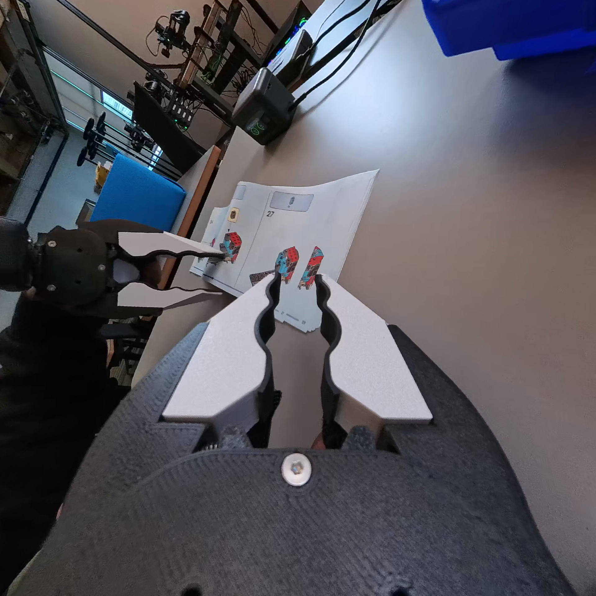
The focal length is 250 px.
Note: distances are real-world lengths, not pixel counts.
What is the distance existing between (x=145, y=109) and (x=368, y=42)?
136.3 centimetres

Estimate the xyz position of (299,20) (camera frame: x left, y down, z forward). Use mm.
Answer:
(-8, -1982, 1785)

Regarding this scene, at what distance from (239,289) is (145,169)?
3.446 feet

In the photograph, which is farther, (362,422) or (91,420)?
(91,420)

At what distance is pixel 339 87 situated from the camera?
275mm

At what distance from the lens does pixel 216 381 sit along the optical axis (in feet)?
0.237

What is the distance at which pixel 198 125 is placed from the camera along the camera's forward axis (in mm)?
3663

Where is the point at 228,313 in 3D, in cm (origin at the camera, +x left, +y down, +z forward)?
(2.8, 0.6, 9.9)

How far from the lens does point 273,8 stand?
2296 mm

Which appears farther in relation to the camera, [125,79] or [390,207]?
[125,79]

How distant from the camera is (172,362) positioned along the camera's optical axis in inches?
3.06

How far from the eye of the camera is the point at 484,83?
145mm

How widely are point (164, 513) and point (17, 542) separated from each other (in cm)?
41.5

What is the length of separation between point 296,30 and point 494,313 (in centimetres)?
256.3

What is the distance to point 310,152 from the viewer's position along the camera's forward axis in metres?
0.274

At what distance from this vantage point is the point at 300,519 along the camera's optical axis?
4.4cm

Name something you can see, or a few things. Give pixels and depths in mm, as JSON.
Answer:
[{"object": "booklet", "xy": [306, 225], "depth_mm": 231}, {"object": "blue bin", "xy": [516, 29], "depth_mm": 104}, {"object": "table", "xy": [451, 225], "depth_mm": 132}, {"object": "green-lit display", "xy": [264, 109], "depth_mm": 325}]

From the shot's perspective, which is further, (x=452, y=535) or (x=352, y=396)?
(x=352, y=396)
